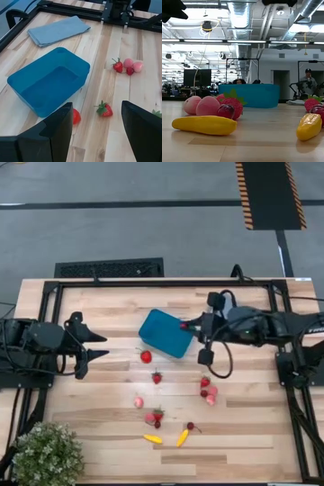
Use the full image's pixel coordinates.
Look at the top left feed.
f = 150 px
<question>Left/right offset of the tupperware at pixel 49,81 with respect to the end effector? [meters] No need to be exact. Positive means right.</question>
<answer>-0.11</answer>
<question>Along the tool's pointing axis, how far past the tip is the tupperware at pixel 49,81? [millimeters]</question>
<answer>314</answer>
